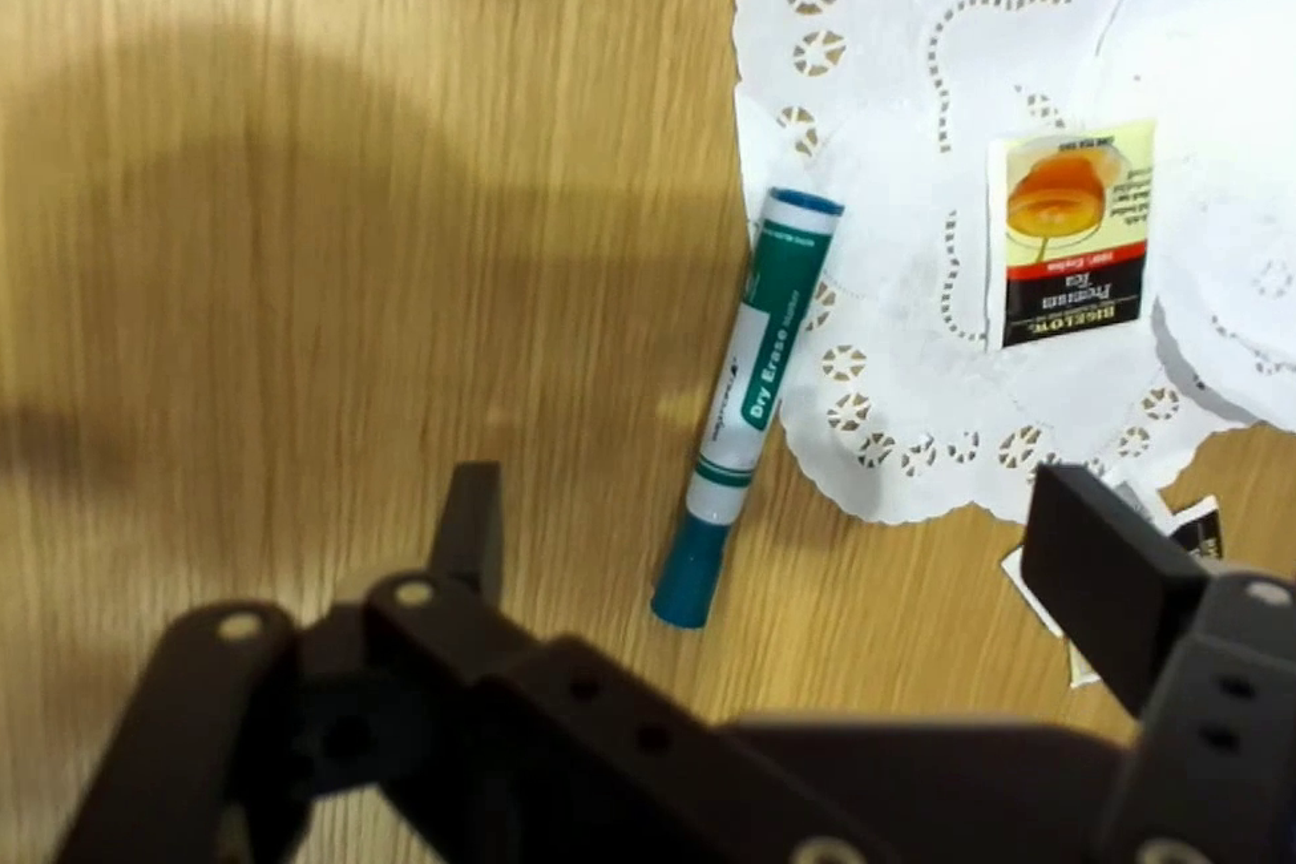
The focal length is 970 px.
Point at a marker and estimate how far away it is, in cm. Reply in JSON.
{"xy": [750, 400], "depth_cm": 25.5}
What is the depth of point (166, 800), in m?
0.08
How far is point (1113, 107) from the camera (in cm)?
26.4
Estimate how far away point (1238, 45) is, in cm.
26.2
